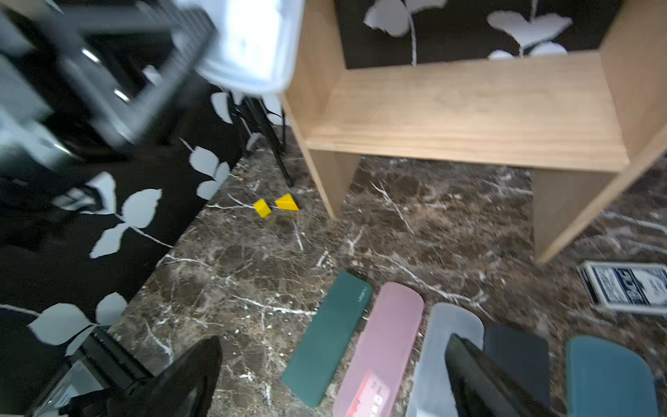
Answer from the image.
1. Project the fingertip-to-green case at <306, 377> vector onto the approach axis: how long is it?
16.0 cm.
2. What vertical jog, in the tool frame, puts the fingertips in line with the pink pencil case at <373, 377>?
Down: 27.2 cm.
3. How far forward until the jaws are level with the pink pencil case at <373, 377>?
15.0 cm.
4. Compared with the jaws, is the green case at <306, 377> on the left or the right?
Left.
